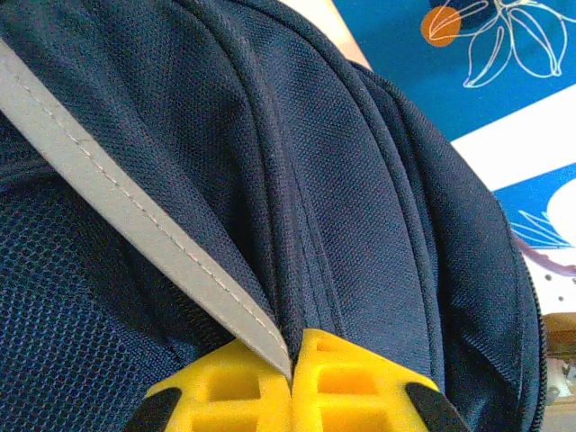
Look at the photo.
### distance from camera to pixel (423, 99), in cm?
~65.4 cm.

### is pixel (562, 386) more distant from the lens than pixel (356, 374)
Yes.

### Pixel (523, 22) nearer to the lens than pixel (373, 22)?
Yes.

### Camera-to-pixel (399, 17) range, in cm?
~60.6 cm.

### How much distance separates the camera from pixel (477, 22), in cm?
~56.0 cm.

